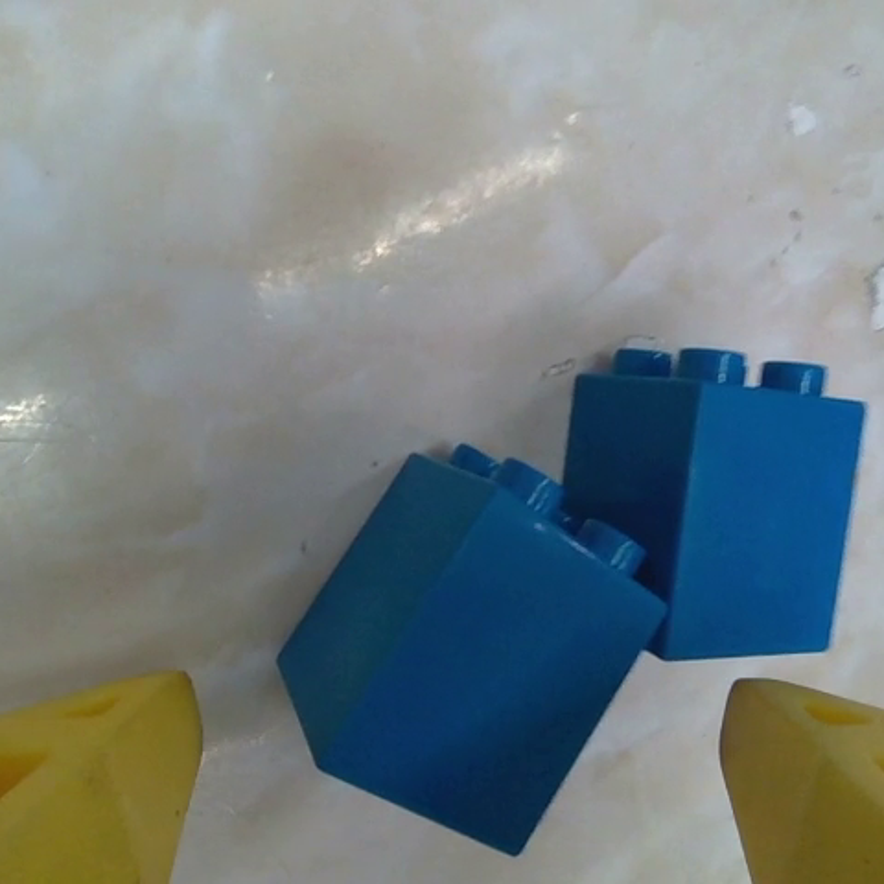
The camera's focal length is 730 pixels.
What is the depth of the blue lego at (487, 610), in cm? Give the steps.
Real size ≈ 4.2 cm
Endpoints: (375, 793), (561, 490)
Size in the image = √((561 − 375)² + (793 − 490)²) = 356 px
Distance from the camera = focal length × real size ÷ size in the image = 730 × 4.2 ÷ 356 = 8.6 cm
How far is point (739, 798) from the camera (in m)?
0.090
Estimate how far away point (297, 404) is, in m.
0.106
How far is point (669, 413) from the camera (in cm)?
10.0
